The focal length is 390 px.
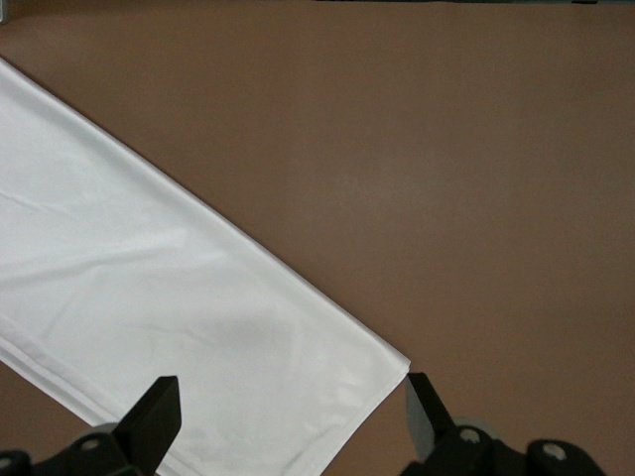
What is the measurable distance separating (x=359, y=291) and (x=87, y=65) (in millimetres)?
518

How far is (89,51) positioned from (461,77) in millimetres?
547

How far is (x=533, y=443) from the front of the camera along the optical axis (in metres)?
0.100

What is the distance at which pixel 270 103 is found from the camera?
559mm

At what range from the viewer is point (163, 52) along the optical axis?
21.93 inches

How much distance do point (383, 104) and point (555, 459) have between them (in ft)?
1.743

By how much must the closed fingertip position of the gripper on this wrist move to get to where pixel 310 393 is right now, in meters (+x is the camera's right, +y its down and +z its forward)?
(-0.004, 0.168, 0.404)

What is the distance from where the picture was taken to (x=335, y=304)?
56.4 centimetres

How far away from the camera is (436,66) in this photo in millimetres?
558

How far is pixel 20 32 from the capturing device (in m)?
0.557

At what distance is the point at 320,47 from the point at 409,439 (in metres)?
0.595

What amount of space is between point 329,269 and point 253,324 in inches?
5.48

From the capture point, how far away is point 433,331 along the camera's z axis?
1.859ft

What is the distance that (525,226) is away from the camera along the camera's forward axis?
1.849 feet

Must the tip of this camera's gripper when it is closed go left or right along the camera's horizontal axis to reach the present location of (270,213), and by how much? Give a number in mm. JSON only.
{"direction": "left", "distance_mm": 62}

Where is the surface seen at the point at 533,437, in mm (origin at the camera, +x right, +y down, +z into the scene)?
(320, 298, 570)

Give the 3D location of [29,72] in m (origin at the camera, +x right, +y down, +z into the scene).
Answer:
(-0.426, -0.245, 0.558)

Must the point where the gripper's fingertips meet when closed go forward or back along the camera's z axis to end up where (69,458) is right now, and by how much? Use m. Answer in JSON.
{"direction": "back", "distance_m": 0.066}

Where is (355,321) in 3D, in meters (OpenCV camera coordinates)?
(0.052, 0.121, 0.565)

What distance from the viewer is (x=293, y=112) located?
0.559 m

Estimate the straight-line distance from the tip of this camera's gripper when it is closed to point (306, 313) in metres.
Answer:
0.404

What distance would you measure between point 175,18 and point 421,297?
1.792 ft
